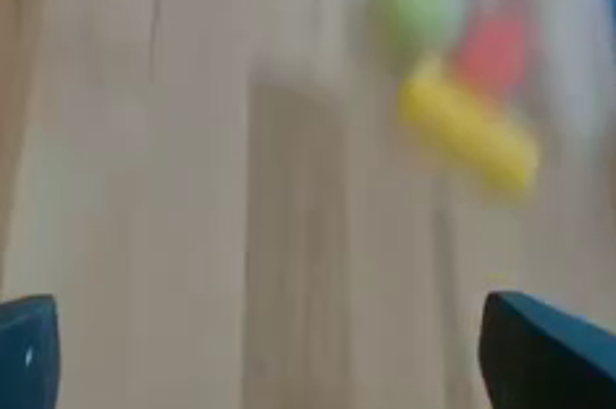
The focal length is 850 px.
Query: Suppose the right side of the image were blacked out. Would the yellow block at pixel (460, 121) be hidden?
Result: yes
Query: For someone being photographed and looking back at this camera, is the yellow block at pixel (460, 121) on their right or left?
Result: left
